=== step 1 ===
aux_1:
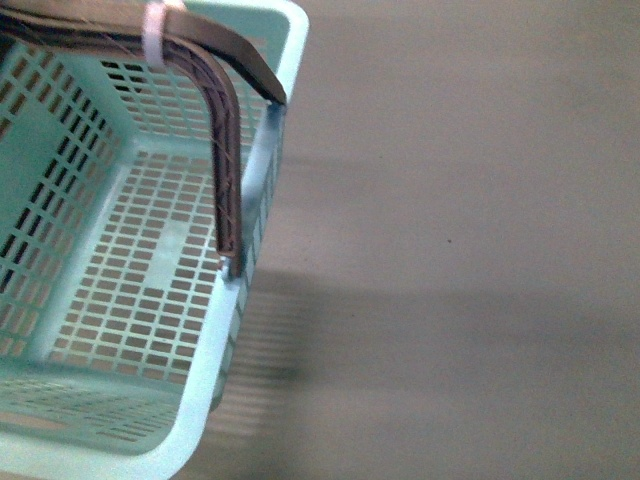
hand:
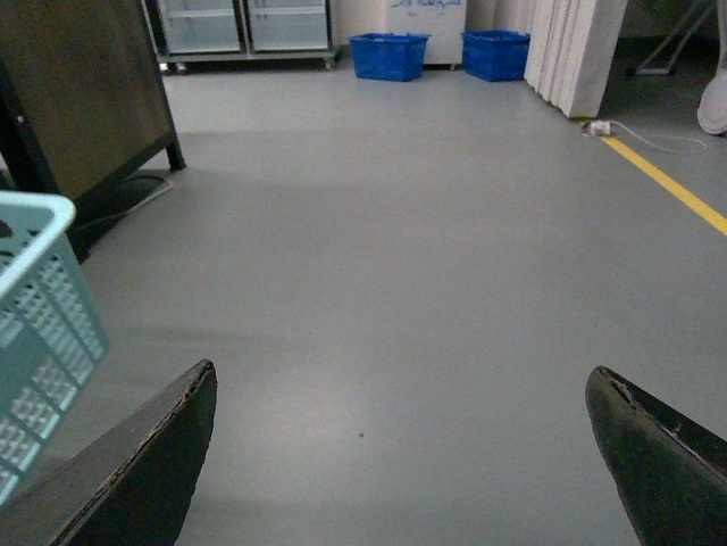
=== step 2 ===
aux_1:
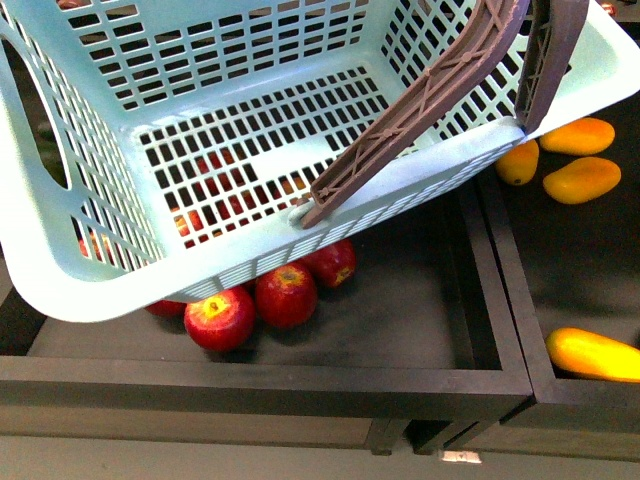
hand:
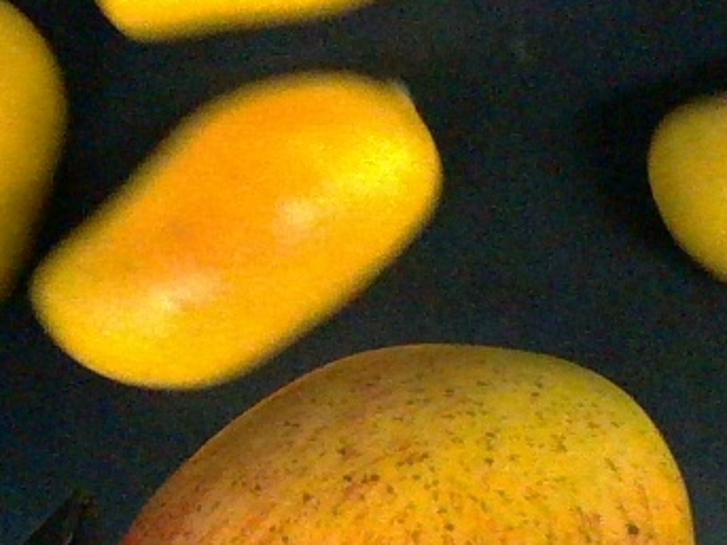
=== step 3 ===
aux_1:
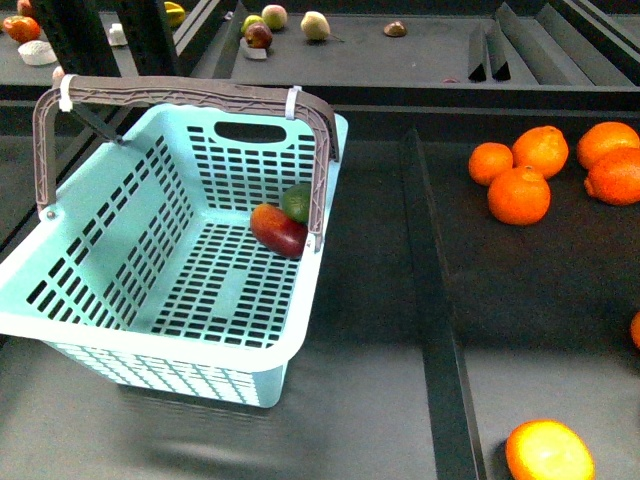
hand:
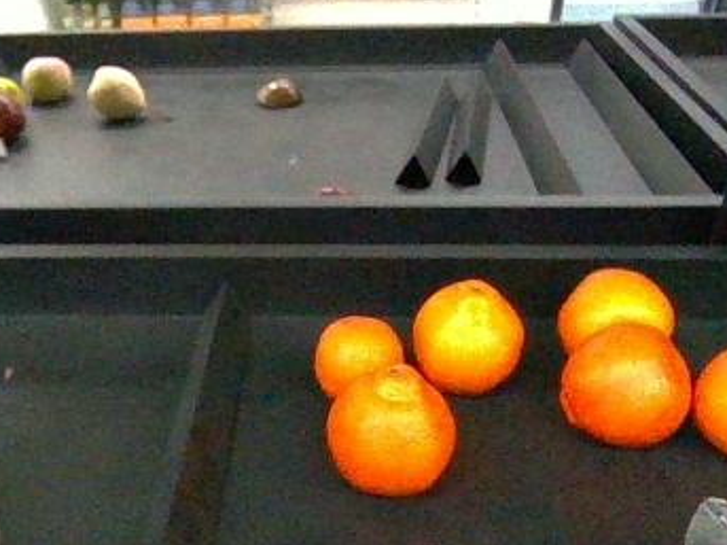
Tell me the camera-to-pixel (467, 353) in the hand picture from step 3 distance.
71.0 cm.

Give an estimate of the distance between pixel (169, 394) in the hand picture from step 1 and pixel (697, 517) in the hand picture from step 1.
Straight line: 9.2 cm.

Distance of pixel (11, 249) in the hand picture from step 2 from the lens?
Close to 24.0 cm.

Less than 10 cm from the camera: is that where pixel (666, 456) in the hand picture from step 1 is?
Yes

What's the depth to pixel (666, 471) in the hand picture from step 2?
Pixel (666, 471) in the hand picture from step 2 sits about 8.2 cm away.

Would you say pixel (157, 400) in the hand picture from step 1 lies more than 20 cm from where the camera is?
No

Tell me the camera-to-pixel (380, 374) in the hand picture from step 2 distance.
Somewhere near 8.0 cm.

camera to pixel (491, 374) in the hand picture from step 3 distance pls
Approximately 72.0 cm.

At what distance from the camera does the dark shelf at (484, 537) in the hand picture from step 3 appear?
Roughly 60.6 cm.

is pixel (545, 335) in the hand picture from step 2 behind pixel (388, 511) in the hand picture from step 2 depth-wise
Yes

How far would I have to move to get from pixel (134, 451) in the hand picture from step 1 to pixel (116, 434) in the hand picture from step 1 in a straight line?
0.6 cm or so.

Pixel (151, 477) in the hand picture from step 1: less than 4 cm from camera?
No

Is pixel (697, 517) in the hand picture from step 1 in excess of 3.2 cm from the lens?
Yes

